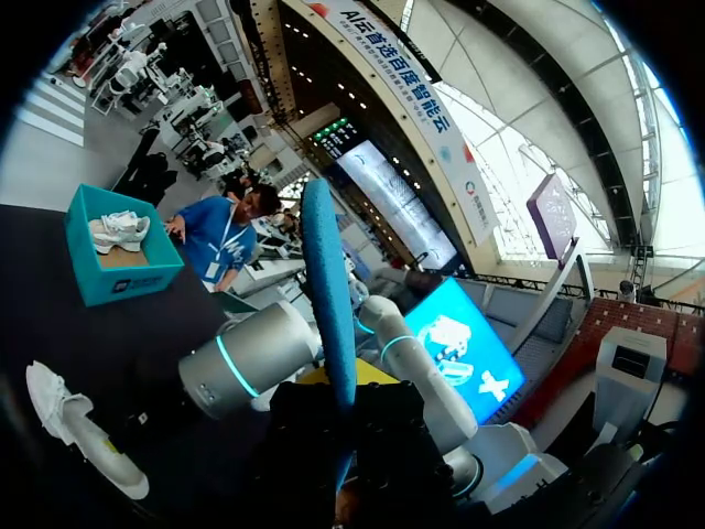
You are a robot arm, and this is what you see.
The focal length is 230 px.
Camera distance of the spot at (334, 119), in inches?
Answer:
247.0
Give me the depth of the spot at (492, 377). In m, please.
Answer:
1.262
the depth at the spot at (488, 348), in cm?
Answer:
131.3
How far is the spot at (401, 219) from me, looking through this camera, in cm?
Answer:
632.1
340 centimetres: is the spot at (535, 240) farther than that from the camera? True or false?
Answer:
true
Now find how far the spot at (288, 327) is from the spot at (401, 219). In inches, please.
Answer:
252.1
